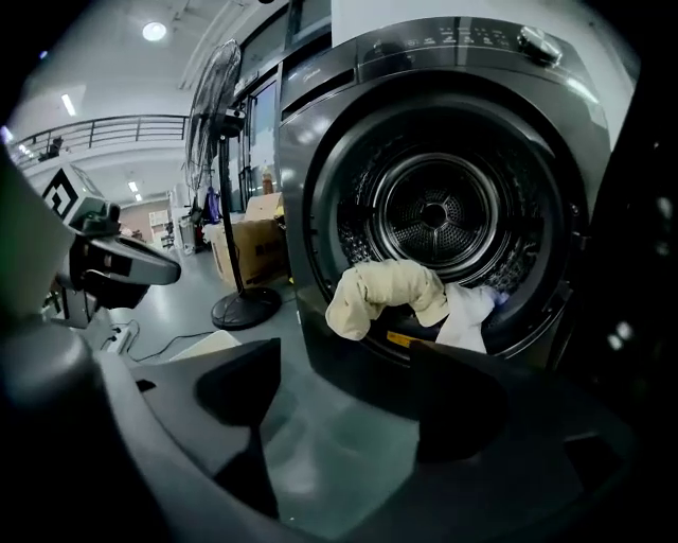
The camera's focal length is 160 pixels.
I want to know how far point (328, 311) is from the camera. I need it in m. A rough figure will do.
Roughly 0.27 metres.
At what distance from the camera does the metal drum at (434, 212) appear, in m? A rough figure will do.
Roughly 0.57 metres.
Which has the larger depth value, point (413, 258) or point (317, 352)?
Point (413, 258).
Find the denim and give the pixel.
Can't see any denim.
